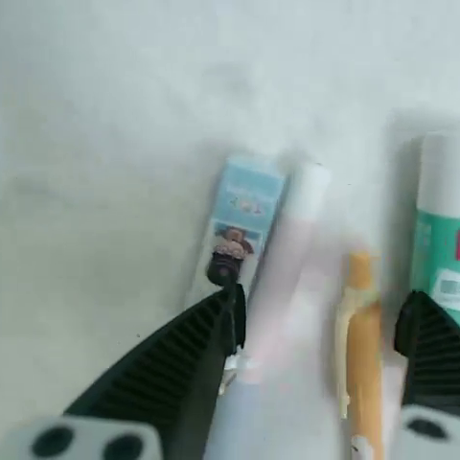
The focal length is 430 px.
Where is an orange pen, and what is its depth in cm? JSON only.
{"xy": [362, 325], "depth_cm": 13.0}
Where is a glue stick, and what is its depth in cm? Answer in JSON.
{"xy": [450, 219], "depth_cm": 10.9}
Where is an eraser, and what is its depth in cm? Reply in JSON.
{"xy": [249, 206], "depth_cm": 11.4}
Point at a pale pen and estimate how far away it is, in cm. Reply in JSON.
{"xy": [281, 260], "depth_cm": 12.4}
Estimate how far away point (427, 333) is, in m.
0.10
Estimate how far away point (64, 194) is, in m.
0.13
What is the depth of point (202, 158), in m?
0.12
